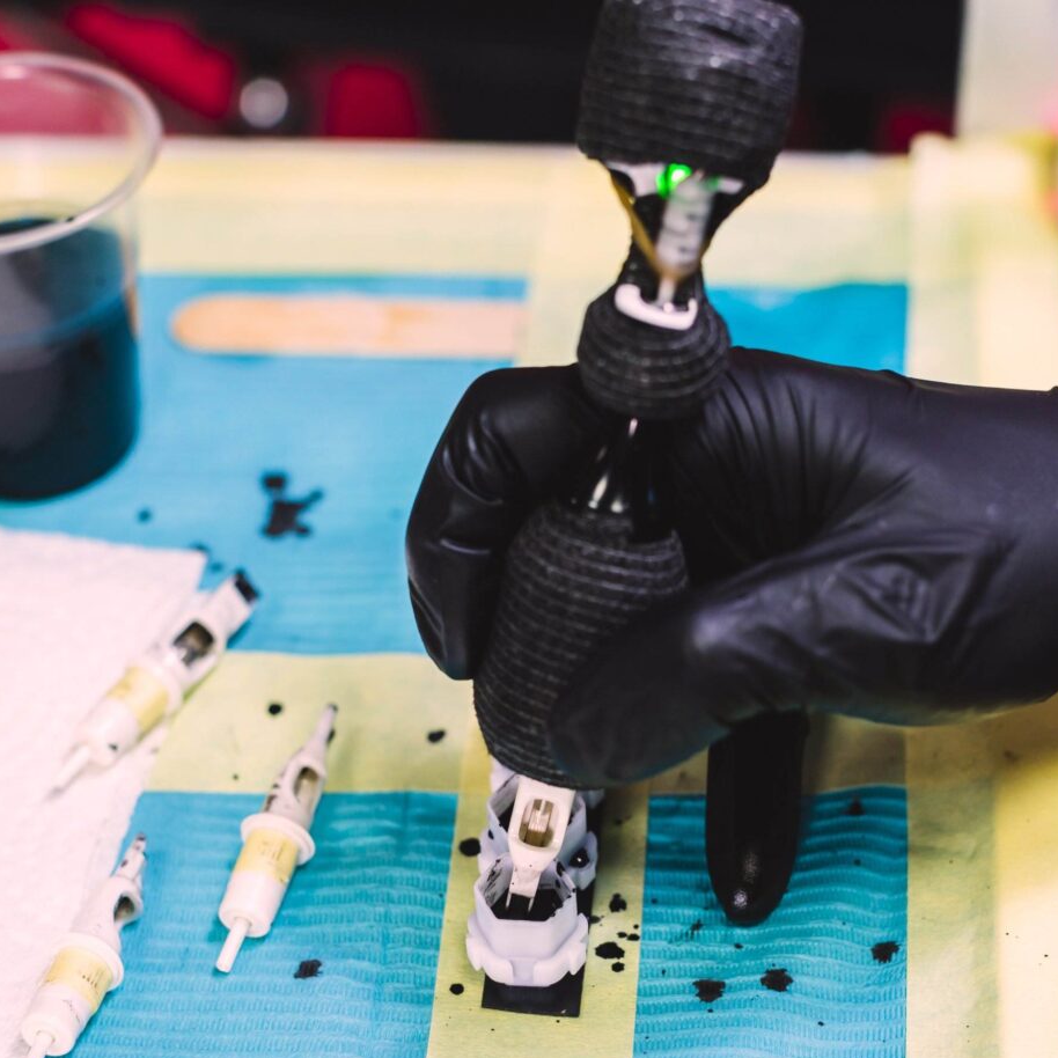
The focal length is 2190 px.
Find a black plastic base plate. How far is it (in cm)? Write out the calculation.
Location: (555, 992)
Edge pixels: (527, 1014), (597, 809)
Size in the image = sqrt((597 - 527)^2 + (1014 - 809)^2) = 217 px
Physical size ≈ 4.8 cm
Depth = focal length * physical size / size in the image = 2190 * 4.8 / 217 = 48.4 cm
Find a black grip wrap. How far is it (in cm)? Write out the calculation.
Location: (563, 622)
Edge pixels: (494, 756), (619, 514)
Size in the image = sqrt((619 - 494)^2 + (756 - 514)^2) = 272 px
Physical size ≈ 5.4 cm
Depth = focal length * physical size / size in the image = 2190 * 5.4 / 272 = 43.5 cm
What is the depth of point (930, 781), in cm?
51.9
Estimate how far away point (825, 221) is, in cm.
66.7
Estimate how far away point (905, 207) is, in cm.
67.0
